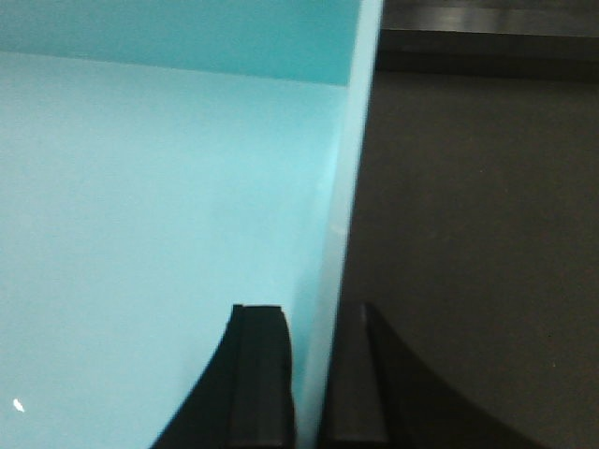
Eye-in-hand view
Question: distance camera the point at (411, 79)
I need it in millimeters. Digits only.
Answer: 775

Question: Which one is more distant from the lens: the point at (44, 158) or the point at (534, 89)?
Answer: point at (534, 89)

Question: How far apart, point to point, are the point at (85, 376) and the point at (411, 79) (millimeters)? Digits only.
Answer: 712

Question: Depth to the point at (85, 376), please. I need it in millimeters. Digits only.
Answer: 180

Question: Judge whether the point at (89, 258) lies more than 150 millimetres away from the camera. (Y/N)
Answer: Y

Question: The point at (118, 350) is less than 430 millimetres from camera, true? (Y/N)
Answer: Y

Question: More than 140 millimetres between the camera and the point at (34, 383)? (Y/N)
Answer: Y

